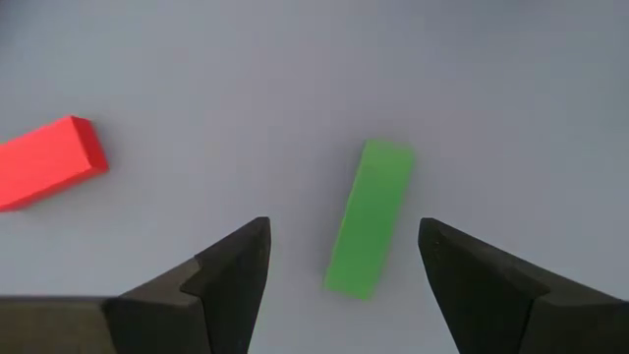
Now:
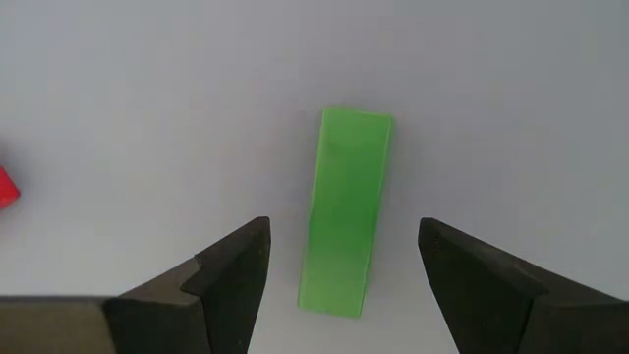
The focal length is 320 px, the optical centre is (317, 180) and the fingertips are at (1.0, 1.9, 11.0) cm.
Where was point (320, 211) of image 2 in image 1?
[353, 210]
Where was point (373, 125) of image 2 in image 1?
[399, 157]
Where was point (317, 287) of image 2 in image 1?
[342, 269]
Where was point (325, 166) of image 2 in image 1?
[361, 180]
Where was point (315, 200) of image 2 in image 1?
[351, 202]
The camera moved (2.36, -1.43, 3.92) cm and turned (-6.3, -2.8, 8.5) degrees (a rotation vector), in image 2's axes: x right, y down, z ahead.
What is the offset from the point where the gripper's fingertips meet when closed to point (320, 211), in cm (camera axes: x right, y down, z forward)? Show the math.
In image 1: (353, 210)
Lens distortion: small
With the camera's turn undone = (353, 210) rotated by (6.3, 2.8, -8.5) degrees = (370, 168)
Parallax in x = 370 - 320 = 50 px
Pixels from centre = 370 - 317 = 53 px
Depth = (focal length · move right - pixels from centre · move ahead) / parallax = (320 · 2.36 - 53 · 3.92) / 50 = (755.2 - 207.76) / 50 = 547.44 / 50 = 10.9 cm
Right of the camera = (x - centre x) · depth / focal length = (320 - 317) · 10.9 / 320 = 0.1 cm
Down from the camera = (y - centre y) · depth / focal length = (211 - 180) · 10.9 / 320 = 1.1 cm
From the fingertips = (right, down, depth) - fingertips = (0.1, 1.1, 10.9) - (1.0, 1.9, 11.0) = (-0.9, -0.8, -0.1) cm
Between the fingers? yes
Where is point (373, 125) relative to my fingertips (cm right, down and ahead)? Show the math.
In image 1: (399, 157)
Lens distortion: small
With the camera's turn undone = (399, 157) rotated by (6.3, 2.8, -8.5) degrees = (410, 107)
Parallax in x = 410 - 373 = 37 px
Pixels from centre = 410 - 317 = 93 px
Depth = (focal length · move right - pixels from centre · move ahead) / parallax = (320 · 2.36 - 93 · 3.92) / 37 = (755.2 - 364.56) / 37 = 390.64 / 37 = 10.6 cm
Right of the camera = (x - centre x) · depth / focal length = (373 - 317) · 10.6 / 320 = 1.9 cm
Down from the camera = (y - centre y) · depth / focal length = (125 - 180) · 10.6 / 320 = -1.8 cm
From the fingertips = (right, down, depth) - fingertips = (1.9, -1.8, 10.6) - (1.0, 1.9, 11.0) = (0.9, -3.7, -0.4) cm
Between the fingers? no
